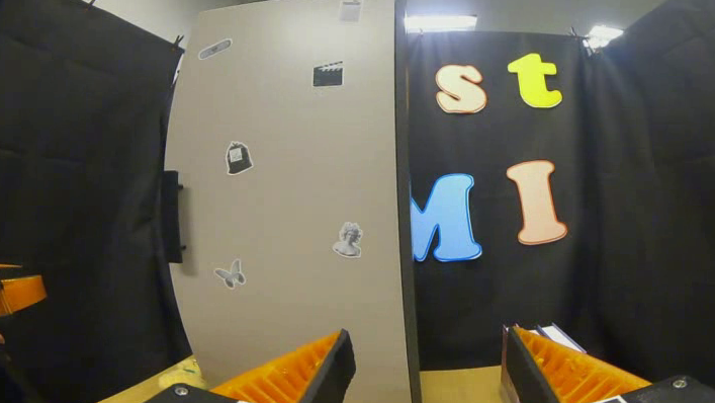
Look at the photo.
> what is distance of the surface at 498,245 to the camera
839 mm
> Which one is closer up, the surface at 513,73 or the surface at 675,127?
The surface at 675,127
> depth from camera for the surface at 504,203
852 mm
